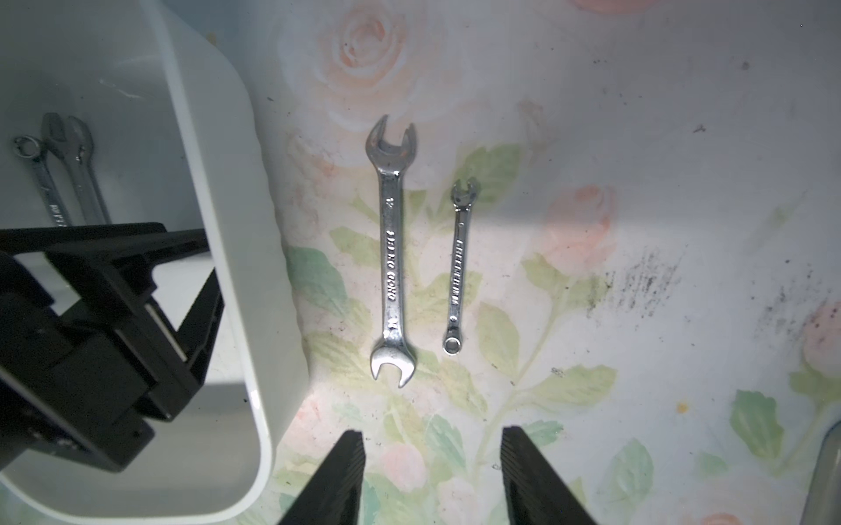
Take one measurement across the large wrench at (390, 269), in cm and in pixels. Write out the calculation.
Physical span ≈ 12.6 cm
Endpoints: (390, 364), (391, 144)
Span in pixels = √((391 - 390)² + (364 - 144)²) = 220 px
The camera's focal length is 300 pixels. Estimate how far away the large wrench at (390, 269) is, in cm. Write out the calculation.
Distance = focal length × physical span / span in pixels = 300 × 12.6 / 220 = 17.2 cm
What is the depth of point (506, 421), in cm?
19.8
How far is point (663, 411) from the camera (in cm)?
18.7
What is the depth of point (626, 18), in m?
0.15
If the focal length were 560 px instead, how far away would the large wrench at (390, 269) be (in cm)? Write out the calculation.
Distance = focal length × physical span / span in pixels = 560 × 12.6 / 220 = 32.1 cm
